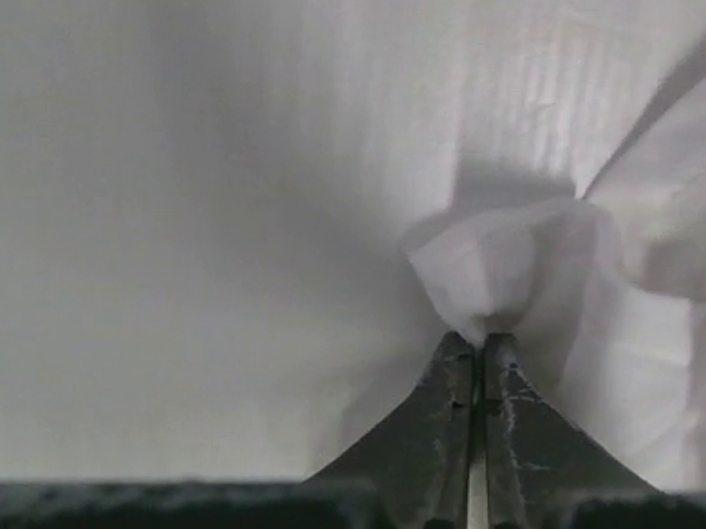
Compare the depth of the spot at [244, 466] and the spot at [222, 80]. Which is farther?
spot at [244, 466]

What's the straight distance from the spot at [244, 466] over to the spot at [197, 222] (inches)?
1.9

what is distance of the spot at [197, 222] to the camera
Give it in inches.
5.4

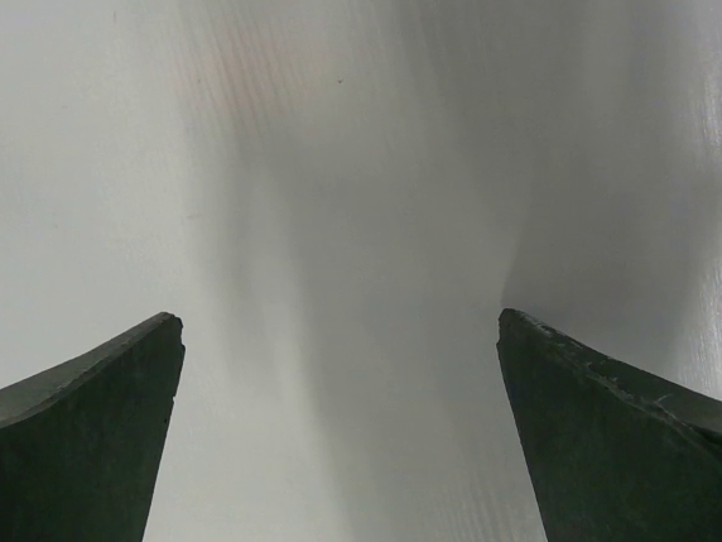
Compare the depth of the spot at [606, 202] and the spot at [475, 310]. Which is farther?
spot at [475, 310]

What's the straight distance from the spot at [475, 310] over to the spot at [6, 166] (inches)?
8.4

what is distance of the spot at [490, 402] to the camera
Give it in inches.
6.4

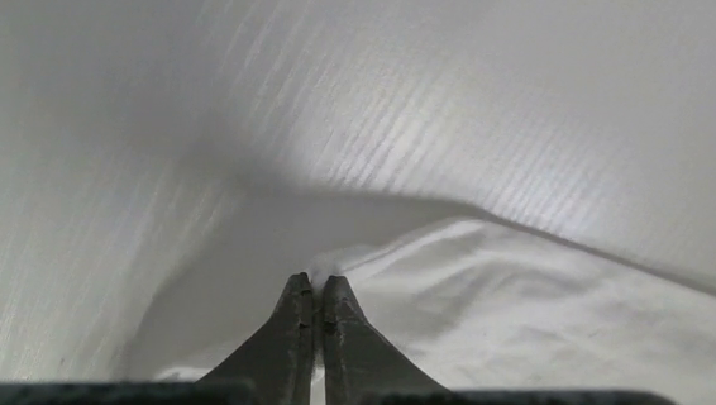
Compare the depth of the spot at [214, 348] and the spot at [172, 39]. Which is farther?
spot at [214, 348]

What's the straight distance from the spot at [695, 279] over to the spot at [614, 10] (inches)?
4.8

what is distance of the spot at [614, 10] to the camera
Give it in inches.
6.2

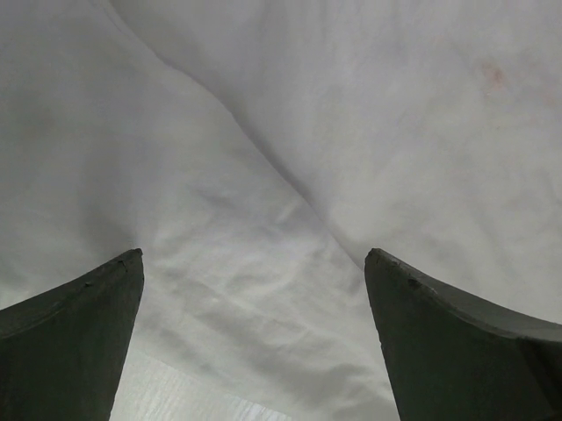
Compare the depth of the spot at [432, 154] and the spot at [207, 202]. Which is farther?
spot at [432, 154]

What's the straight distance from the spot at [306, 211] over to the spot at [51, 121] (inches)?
4.1

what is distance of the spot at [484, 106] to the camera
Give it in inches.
6.9

